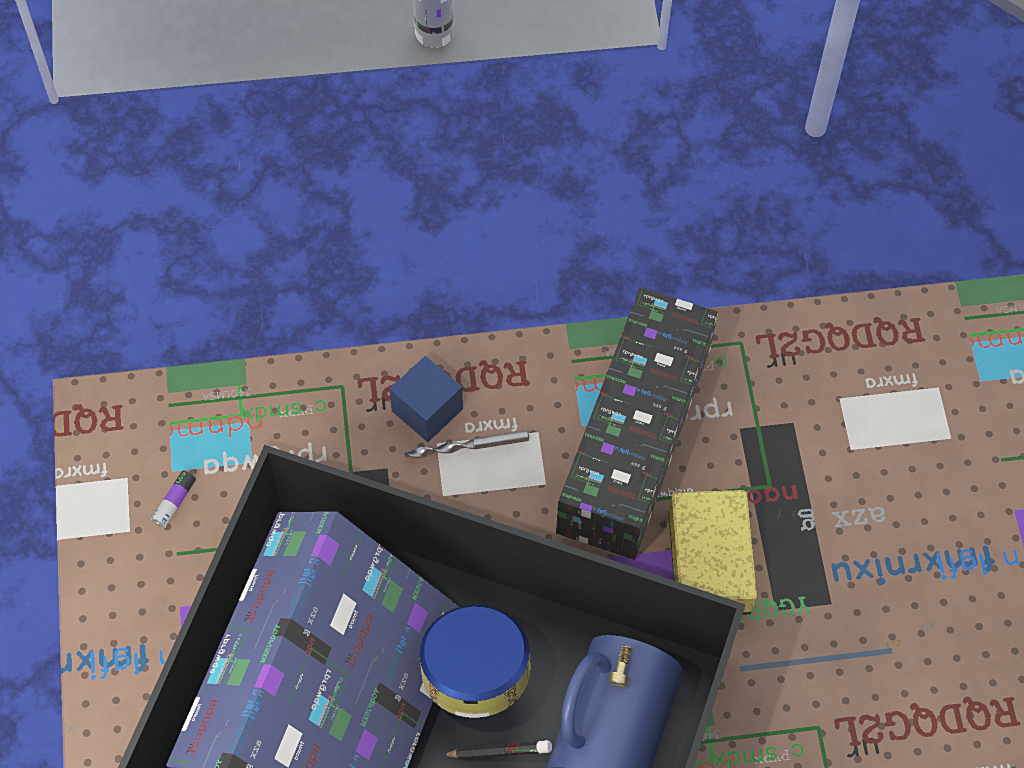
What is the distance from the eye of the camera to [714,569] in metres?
1.652

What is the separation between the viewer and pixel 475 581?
1686mm

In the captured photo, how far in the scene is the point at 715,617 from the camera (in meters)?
1.584

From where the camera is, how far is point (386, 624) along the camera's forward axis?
156.2 centimetres

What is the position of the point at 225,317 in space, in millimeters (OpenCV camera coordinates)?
(-362, -84, 2557)

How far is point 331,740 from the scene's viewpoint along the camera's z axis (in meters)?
1.514

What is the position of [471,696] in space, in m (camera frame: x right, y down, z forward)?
(-0.031, 0.237, 1.533)

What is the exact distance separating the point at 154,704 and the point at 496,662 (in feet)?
0.852

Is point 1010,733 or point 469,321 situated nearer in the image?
point 1010,733

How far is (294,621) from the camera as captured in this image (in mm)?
1494

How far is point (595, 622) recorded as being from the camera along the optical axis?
1670 millimetres

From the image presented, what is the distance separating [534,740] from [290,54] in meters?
1.365

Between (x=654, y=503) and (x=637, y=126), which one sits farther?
(x=637, y=126)

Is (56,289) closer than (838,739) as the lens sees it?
No

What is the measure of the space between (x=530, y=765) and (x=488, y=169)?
1199mm

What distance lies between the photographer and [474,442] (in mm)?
1736

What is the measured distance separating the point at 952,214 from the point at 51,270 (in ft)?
3.826
